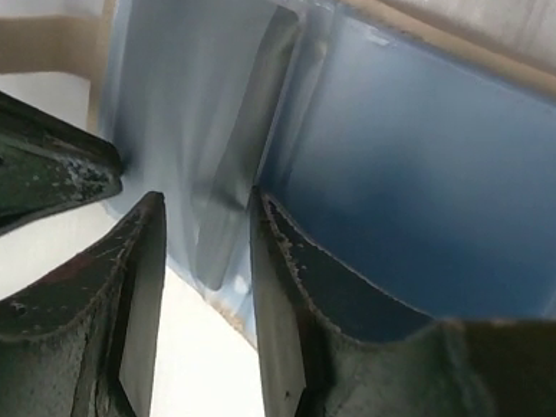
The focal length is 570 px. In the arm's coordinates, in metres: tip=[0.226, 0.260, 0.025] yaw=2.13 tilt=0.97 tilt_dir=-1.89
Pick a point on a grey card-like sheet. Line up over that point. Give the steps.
Grey card-like sheet: pixel (237, 124)
Going straight down, the gripper lands at: (229, 196)
Gap right in the picture ~ 0.002 m
Gap up in the picture ~ 0.020 m
Picture right, in the arm's axes = (cos(yaw), sin(yaw)) = (cos(2.13), sin(2.13)) = (-0.531, 0.848)
Picture up, in the arm's axes = (-sin(yaw), cos(yaw)) = (-0.848, -0.531)
Move = gap right * picture right + gap up * picture up = 0.002 * (-0.531, 0.848) + 0.020 * (-0.848, -0.531) = (-0.018, -0.009) m
New position = tip + move = (0.226, 0.260) + (-0.018, -0.009) = (0.208, 0.251) m
Distance to move = sqrt((-0.018)**2 + (-0.009)**2) = 0.02012 m
Lined up already (within 0.02 m)? 0.02012 >= 0.02, so no
